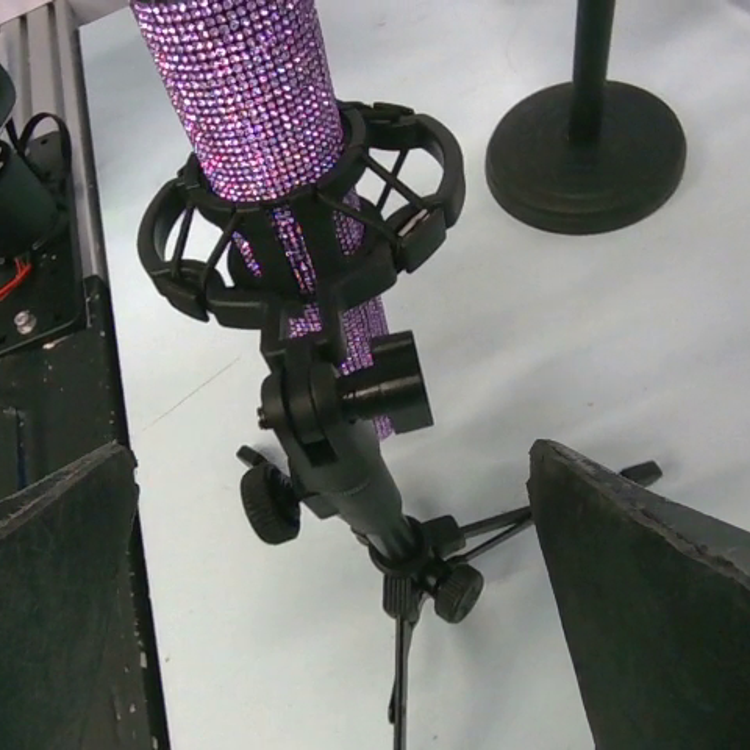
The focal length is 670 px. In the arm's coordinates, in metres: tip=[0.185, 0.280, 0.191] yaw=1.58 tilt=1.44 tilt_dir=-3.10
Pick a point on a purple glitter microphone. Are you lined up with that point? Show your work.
Purple glitter microphone: at (252, 94)
Going straight down, the gripper lands at: (331, 455)
Gap right in the picture ≈ -0.009 m
Gap up in the picture ≈ 0.073 m
Picture right, in the arm's axes = (cos(yaw), sin(yaw)) = (cos(1.58), sin(1.58)) = (-0.009, 1.000)
Picture up, in the arm's axes = (-sin(yaw), cos(yaw)) = (-1.000, -0.009)
Move = gap right × picture right + gap up × picture up = -0.009 × (-0.009, 1.000) + 0.073 × (-1.000, -0.009) = (-0.073, -0.010) m
New position = tip + move = (0.185, 0.280) + (-0.073, -0.010) = (0.112, 0.270) m
Length of the move = √((-0.073)² + (-0.010)²) = 0.074 m
Lined up (within 0.02 m)? 0.074 ≥ 0.02, so no
